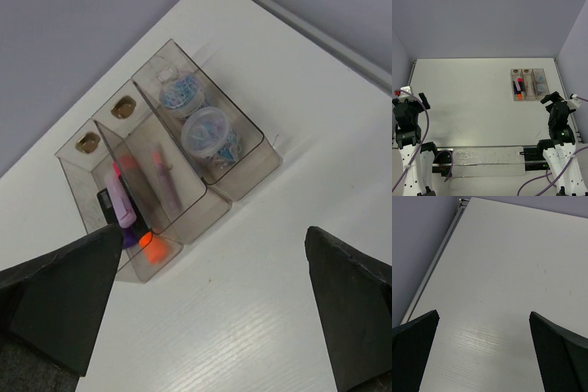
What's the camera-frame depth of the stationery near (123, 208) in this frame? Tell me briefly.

About 16.3in.

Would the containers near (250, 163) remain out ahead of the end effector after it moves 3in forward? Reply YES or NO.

YES

